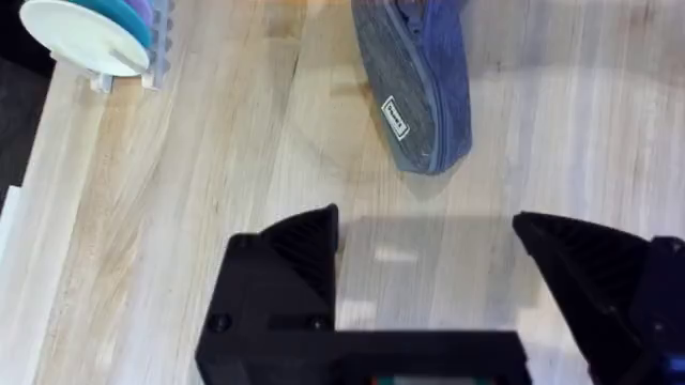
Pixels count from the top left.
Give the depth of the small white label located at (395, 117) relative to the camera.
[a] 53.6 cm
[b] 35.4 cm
[b]
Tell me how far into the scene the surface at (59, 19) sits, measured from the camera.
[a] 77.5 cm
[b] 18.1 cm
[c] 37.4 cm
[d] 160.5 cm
[c]
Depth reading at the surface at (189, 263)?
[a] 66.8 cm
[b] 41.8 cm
[b]
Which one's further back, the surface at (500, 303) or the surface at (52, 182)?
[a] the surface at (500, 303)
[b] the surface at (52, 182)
[b]
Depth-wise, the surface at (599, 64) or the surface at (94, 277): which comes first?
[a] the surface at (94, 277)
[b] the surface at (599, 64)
[b]
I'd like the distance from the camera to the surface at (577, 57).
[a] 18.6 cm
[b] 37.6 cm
[b]
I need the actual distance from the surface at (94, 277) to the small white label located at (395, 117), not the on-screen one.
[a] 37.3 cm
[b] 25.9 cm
[a]
